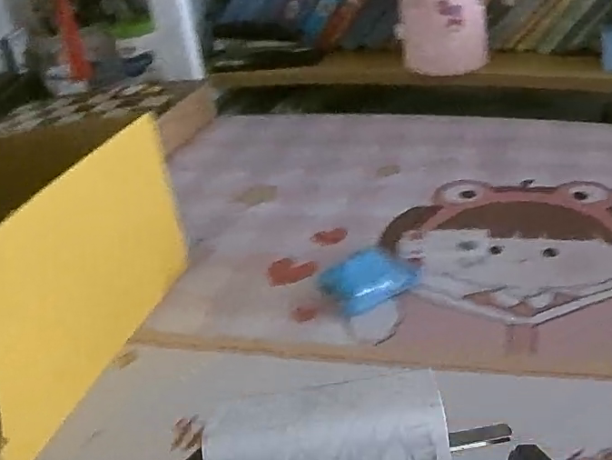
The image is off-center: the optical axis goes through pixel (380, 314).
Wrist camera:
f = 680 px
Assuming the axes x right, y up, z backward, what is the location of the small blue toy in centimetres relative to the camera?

(0.2, 1.0, -40.1)

